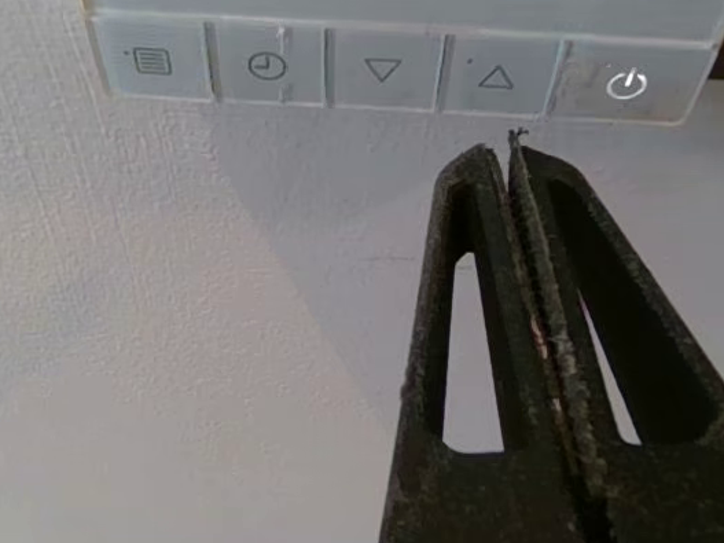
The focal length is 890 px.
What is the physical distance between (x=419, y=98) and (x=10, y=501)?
0.24 m

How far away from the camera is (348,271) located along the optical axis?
0.20 meters

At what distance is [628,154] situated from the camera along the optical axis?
16.3cm

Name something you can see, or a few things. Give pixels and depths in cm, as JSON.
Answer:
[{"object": "up-arrow button", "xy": [496, 77], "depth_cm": 12.2}, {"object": "power button", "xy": [627, 83], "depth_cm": 12.2}]

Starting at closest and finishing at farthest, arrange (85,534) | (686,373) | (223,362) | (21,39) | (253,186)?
1. (686,373)
2. (21,39)
3. (253,186)
4. (223,362)
5. (85,534)

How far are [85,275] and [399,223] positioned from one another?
0.07 metres

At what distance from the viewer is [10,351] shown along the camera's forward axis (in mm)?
230

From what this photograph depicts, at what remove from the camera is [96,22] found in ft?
0.38

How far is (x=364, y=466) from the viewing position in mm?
284

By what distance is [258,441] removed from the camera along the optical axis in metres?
0.27

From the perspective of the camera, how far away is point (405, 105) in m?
0.13

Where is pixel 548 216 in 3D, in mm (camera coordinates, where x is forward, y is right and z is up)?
(109, 23, 7)

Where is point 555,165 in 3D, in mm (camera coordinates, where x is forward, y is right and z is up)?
(120, 27, 14)

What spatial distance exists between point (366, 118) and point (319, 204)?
28mm

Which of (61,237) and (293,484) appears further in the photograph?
(293,484)

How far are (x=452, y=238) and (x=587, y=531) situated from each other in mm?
47

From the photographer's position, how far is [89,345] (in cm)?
22.7

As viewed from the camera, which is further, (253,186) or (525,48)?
(253,186)
